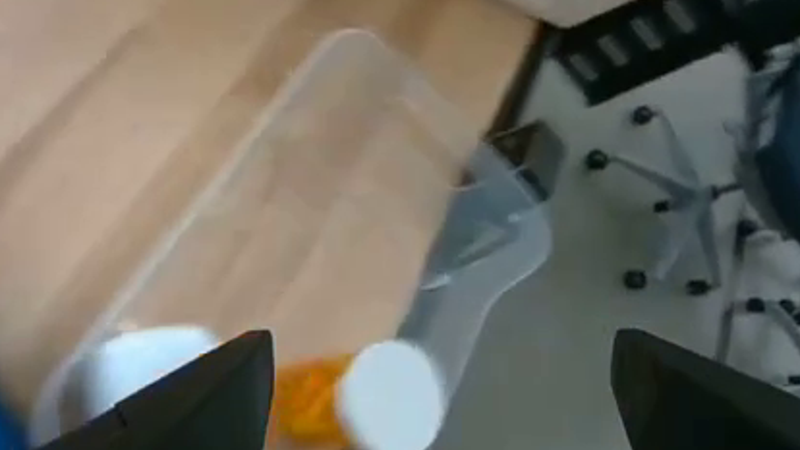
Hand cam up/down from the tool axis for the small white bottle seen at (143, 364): down
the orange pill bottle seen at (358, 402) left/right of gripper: left
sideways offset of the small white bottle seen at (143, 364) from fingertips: 8.5 cm left
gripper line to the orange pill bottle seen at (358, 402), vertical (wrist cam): 7.3 cm down
